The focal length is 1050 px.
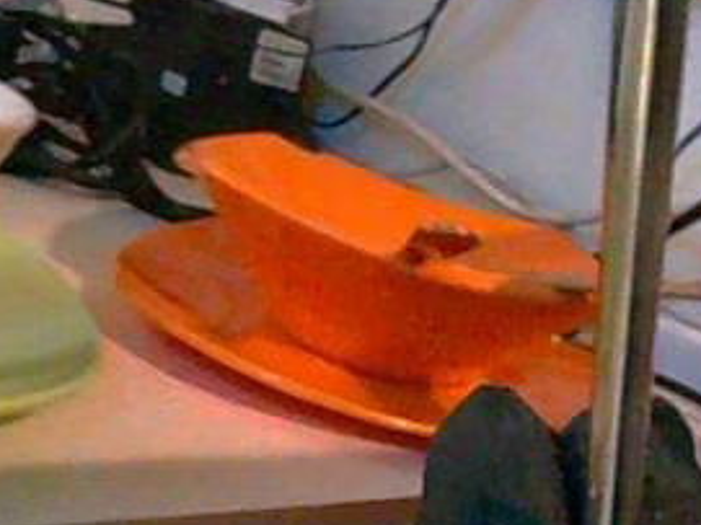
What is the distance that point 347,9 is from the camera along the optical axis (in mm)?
747

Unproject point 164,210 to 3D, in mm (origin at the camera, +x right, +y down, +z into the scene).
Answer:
(-95, -26, 560)

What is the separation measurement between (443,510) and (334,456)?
0.831ft

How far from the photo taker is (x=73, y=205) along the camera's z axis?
54.3 centimetres

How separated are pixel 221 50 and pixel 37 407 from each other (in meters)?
0.424

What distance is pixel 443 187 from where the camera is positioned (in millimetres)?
646

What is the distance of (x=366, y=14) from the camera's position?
0.731 metres

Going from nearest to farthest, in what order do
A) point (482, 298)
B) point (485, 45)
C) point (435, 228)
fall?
point (482, 298) → point (435, 228) → point (485, 45)

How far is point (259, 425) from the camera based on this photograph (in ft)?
1.081

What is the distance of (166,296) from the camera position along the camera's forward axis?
0.398 m

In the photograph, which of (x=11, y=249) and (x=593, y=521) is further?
(x=11, y=249)

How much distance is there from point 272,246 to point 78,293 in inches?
3.26

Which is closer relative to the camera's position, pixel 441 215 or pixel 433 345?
pixel 433 345

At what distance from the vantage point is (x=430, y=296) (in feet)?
1.145

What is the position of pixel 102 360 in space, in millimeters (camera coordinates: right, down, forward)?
(-79, 32, 343)

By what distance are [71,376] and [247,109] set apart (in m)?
0.418

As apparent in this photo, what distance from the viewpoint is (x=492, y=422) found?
8.2 cm

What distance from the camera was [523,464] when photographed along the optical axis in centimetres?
7.5

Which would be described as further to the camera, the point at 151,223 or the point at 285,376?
the point at 151,223

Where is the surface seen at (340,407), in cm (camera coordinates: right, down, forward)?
(-0.3, 4.8, 34.4)

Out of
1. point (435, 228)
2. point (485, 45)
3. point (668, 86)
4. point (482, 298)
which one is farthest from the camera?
point (485, 45)

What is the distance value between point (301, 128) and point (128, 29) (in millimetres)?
124
